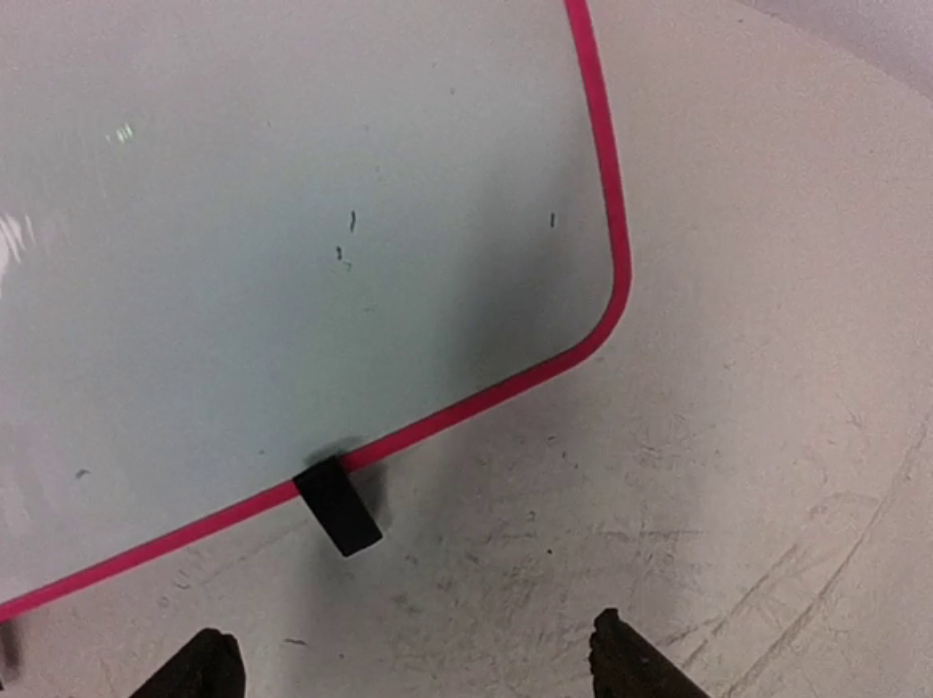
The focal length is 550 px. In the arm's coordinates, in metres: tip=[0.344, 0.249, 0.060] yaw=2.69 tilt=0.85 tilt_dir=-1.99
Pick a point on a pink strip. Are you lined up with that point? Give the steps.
Pink strip: pixel (562, 362)
Going straight down, the gripper lands at: (427, 634)
Offset right in the image: about 0.046 m
Offset up in the image: about 0.086 m
Image right, in the arm's axes = (cos(yaw), sin(yaw)) = (cos(2.69), sin(2.69)) = (-0.900, 0.436)
Image up, in the arm's axes = (-sin(yaw), cos(yaw)) = (-0.436, -0.900)
Move = offset right * image right + offset up * image up = 0.046 * (-0.900, 0.436) + 0.086 * (-0.436, -0.900) = (-0.079, -0.057) m
Goal = tip + move = (0.344, 0.249) + (-0.079, -0.057) = (0.265, 0.192) m
Length of the move = sqrt((-0.079)^2 + (-0.057)^2) = 0.097 m
Lined up (within 0.02 m)? 0.097 >= 0.02, so no
